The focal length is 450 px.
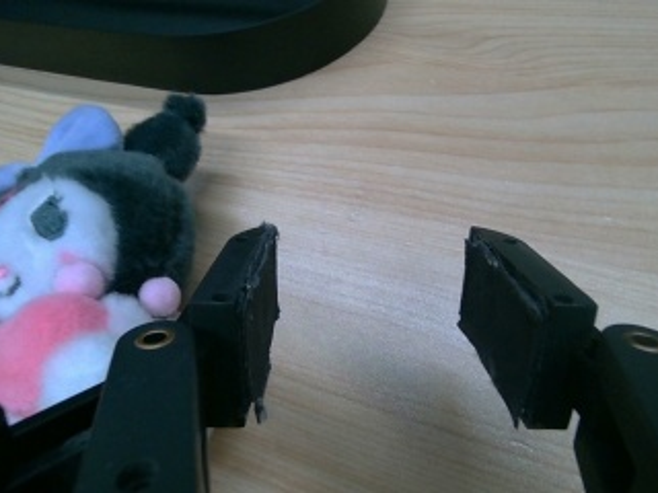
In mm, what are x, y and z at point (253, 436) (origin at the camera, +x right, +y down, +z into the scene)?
(-20, 52, 122)

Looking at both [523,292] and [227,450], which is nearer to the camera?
[523,292]

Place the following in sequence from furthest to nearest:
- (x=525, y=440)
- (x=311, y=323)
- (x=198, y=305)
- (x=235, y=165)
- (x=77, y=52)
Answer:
1. (x=77, y=52)
2. (x=235, y=165)
3. (x=311, y=323)
4. (x=525, y=440)
5. (x=198, y=305)

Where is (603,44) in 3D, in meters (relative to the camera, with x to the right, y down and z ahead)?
(0.120, -0.088, 0.192)

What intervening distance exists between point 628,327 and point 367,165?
114mm

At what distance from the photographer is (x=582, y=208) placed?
14.8 centimetres

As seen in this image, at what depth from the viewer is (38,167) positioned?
11.9cm

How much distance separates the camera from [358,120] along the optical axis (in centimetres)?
18.5

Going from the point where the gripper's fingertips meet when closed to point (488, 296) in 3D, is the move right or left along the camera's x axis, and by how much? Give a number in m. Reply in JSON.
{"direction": "right", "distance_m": 0.023}

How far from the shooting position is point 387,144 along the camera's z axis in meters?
0.17

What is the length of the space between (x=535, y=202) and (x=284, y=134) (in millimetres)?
100

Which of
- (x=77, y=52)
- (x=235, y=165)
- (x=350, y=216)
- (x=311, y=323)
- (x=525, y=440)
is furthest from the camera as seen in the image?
(x=77, y=52)

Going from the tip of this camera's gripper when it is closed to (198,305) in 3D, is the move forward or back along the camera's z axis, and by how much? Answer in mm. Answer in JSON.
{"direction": "back", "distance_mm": 40}

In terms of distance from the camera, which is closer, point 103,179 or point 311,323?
point 103,179

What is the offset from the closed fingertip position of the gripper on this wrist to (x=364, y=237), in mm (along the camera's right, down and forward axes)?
(2, -12, 40)

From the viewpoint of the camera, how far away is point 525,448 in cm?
11.1

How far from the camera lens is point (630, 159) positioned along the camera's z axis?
15.6 cm

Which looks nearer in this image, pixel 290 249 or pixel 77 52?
pixel 290 249

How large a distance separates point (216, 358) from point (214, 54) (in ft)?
0.51

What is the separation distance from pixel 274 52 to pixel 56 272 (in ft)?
0.43

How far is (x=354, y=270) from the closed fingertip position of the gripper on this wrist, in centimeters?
3.4

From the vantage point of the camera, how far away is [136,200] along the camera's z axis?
0.12 m

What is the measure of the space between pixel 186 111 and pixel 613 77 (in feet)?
0.56

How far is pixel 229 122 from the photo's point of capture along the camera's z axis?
0.20m

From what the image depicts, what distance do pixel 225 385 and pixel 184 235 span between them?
6.3 centimetres

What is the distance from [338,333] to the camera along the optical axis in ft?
0.44

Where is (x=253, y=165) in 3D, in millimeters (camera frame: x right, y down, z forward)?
(-30, -32, 178)
